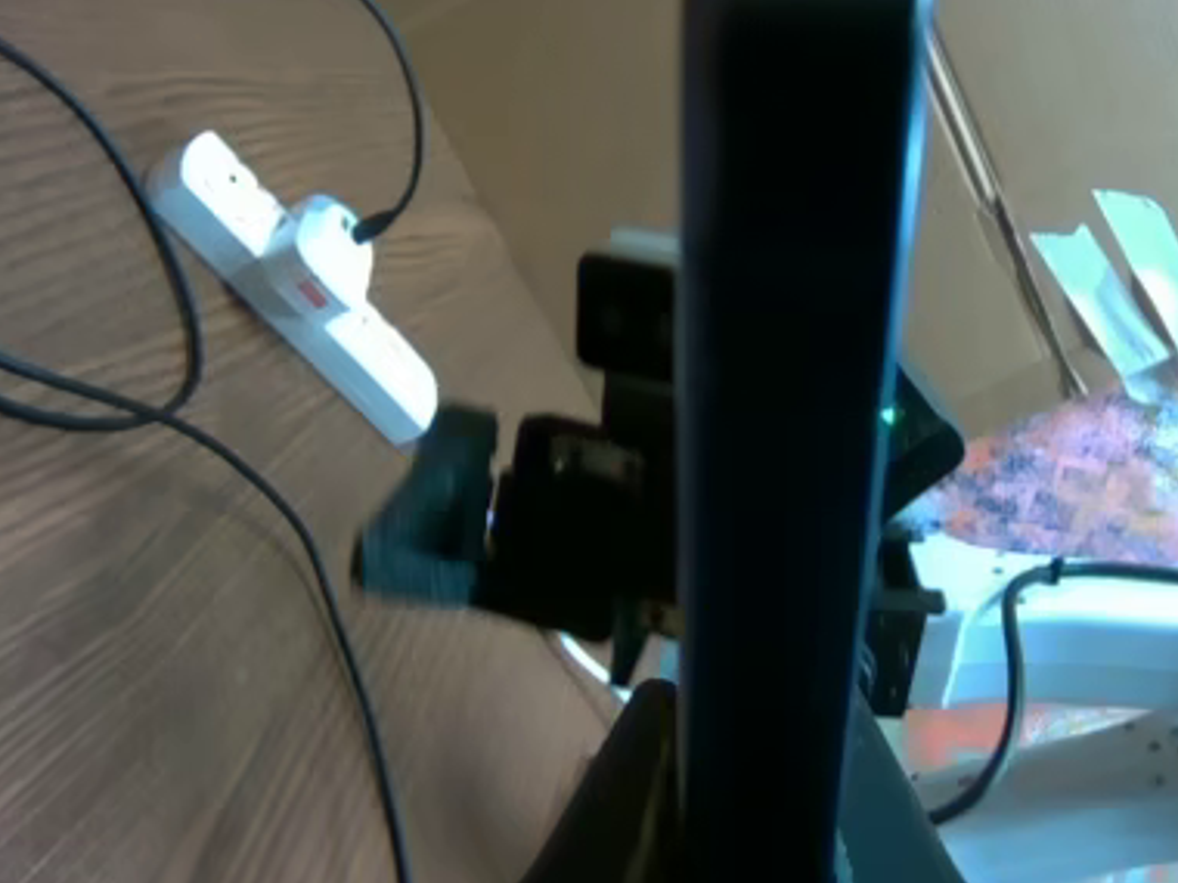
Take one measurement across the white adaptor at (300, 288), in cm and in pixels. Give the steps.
Physical size ≈ 6.0 cm
Edges: (269, 320), (350, 239)
Size in pixels = √((350 - 269)² + (320 - 239)²) = 115 px
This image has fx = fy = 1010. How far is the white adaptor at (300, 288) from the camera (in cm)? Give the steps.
Depth = focal length × physical size / size in pixels = 1010 × 6.0 / 115 = 52.7 cm
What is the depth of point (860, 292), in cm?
4.7
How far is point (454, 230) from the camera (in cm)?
86.3
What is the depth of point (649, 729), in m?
0.079
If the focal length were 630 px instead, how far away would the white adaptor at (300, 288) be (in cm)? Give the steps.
Depth = focal length × physical size / size in pixels = 630 × 6.0 / 115 = 32.9 cm
